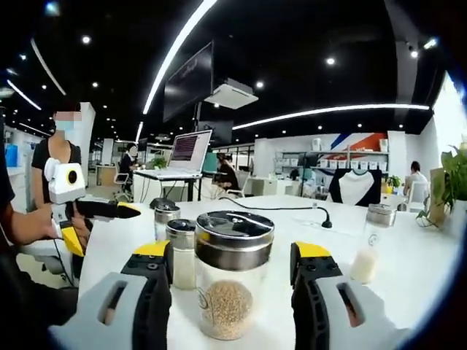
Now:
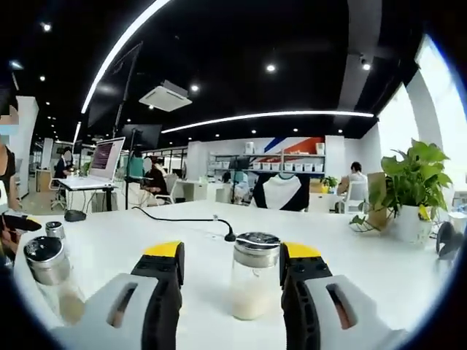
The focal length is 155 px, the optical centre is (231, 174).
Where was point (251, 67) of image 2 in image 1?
[310, 61]
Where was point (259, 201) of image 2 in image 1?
[335, 197]
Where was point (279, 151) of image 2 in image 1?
[346, 148]
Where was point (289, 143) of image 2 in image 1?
[354, 139]
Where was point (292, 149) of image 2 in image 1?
[358, 145]
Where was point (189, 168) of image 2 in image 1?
[256, 165]
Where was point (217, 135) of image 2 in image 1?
[284, 131]
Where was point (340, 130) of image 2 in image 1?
[401, 125]
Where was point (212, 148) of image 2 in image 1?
[279, 145]
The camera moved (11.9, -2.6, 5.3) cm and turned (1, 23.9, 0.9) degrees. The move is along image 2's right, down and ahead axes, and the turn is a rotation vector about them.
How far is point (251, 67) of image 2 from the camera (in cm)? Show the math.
Same point in image 1: (310, 61)
Lens distortion: too large to triangulate
Depth ≈ 233.3 cm
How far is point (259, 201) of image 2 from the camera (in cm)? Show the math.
Same point in image 1: (335, 197)
Lens distortion: too large to triangulate
Depth ≈ 114.5 cm
